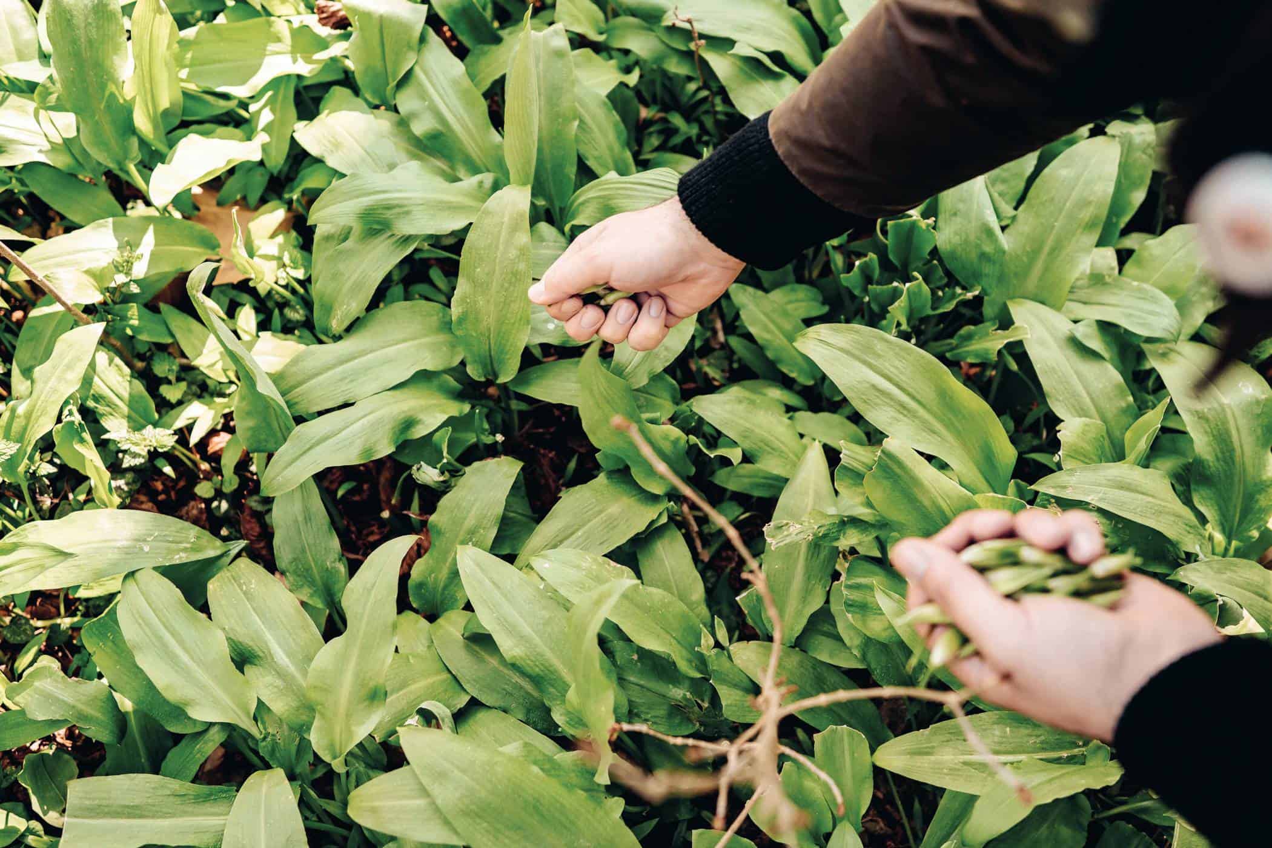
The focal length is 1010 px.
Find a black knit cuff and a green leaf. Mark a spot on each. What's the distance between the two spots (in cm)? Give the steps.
Black knit cuff: pixel (758, 201), depth ~ 56.9 cm
Green leaf: pixel (357, 658), depth ~ 54.8 cm
Difference across the image ~ 33.6 cm
Depth difference = 56.9 - 54.8 = 2.1 cm
Straight-line distance = sqrt(difference across the image**2 + depth difference**2) = sqrt(33.6**2 + 2.1**2) = 33.7 cm
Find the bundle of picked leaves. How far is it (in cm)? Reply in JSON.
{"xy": [1023, 580], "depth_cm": 39.2}
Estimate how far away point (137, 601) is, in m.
0.580
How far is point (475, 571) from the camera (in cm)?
56.8
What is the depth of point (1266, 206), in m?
0.318
